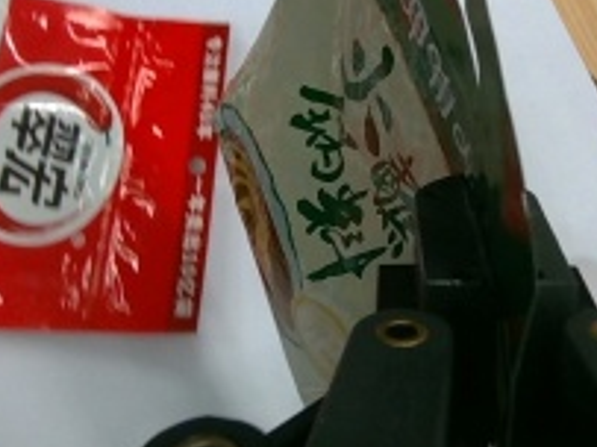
Under 7.9 centimetres from the camera, the pouch seen at 360,151? (Y/N) Answer: N
Depth-wise, the spot at pixel 39,266 or the spot at pixel 319,204: which comes first? Answer: the spot at pixel 319,204
Determine the distance from the pouch seen at 360,151 to the spot at pixel 189,127. Answer: approx. 19.0 centimetres
